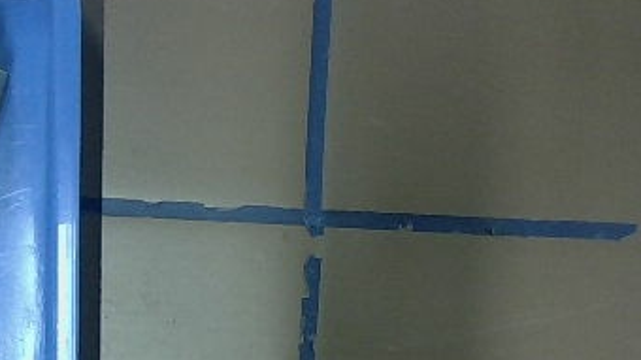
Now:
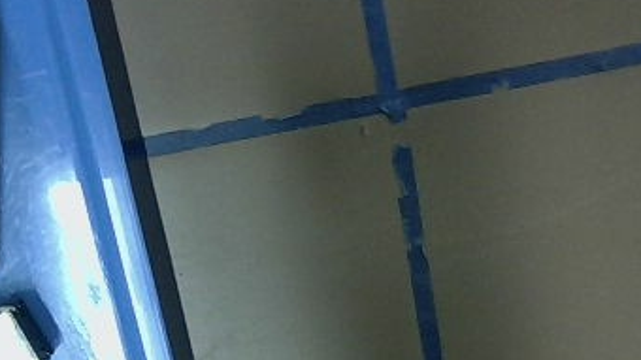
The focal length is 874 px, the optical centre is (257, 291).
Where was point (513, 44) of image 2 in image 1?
[421, 197]
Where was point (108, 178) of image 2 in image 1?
[63, 224]
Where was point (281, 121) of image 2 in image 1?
[219, 212]
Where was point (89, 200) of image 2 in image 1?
[43, 238]
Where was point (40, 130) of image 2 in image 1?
[18, 172]
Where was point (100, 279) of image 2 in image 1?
[37, 305]
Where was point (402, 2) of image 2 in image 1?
[338, 142]
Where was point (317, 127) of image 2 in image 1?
[247, 224]
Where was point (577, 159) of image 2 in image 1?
[455, 302]
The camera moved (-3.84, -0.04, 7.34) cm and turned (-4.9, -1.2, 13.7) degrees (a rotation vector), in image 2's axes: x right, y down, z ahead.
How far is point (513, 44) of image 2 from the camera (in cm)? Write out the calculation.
In image 1: (421, 197)
Lens distortion: small
Corrected for the turn = (421, 197) rotated by (4.9, 1.2, -13.7) degrees = (406, 81)
Parallax in x = 406 - 513 = -107 px
Pixels from centre = 406 - 257 = 149 px
Depth = (focal length * move right - pixels from centre * move ahead) / parallax = (874 * (-3.84) - 149 * 7.34) / (-107) = (-3356.16 - 1093.66) / (-107) = -4449.82 / (-107) = 41.6 cm
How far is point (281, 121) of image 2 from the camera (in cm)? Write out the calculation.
In image 1: (219, 212)
Lens distortion: small
Corrected for the turn = (219, 212) rotated by (4.9, 1.2, -13.7) degrees = (210, 146)
Parallax in x = 210 - 281 = -71 px
Pixels from centre = 210 - 257 = -47 px
Depth = (focal length * move right - pixels from centre * move ahead) / parallax = (874 * (-3.84) - (-47) * 7.34) / (-71) = (-3356.16 - (-344.98)) / (-71) = -3011.18 / (-71) = 42.4 cm
